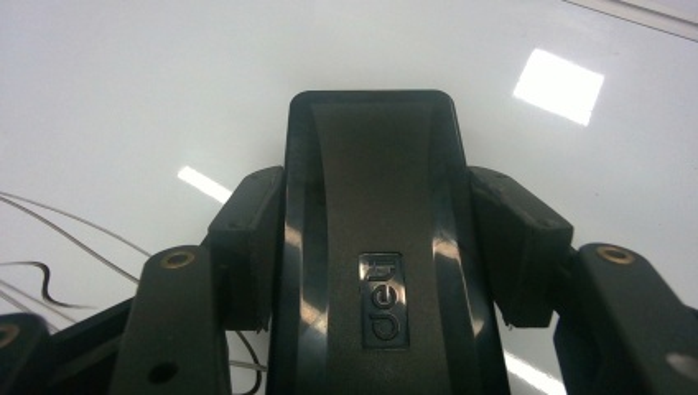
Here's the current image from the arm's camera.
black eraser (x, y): (369, 214)
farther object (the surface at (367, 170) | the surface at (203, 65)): surface at (203, 65)
